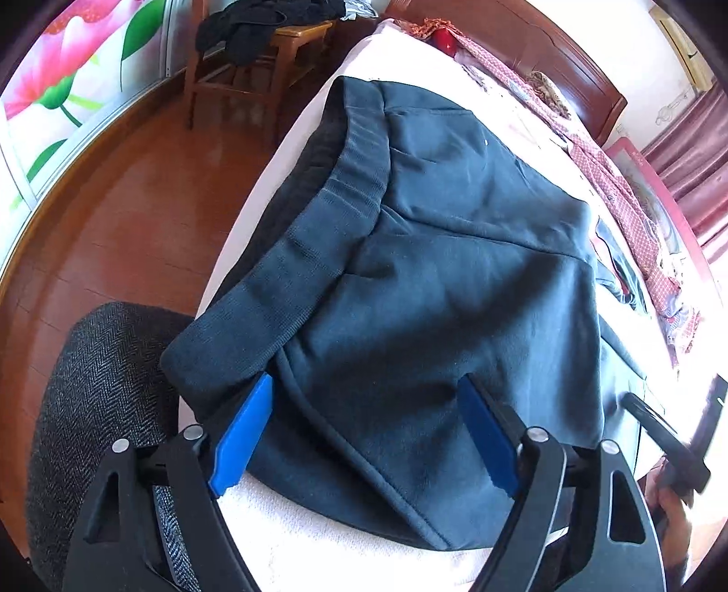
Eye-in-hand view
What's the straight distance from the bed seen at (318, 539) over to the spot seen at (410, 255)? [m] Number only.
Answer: 0.149
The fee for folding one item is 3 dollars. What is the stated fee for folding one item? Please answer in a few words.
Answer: 3 dollars
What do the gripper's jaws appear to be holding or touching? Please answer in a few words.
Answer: A dark garment
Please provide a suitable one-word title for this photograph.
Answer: Laundry
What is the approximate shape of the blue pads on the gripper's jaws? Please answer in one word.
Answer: Rectangular
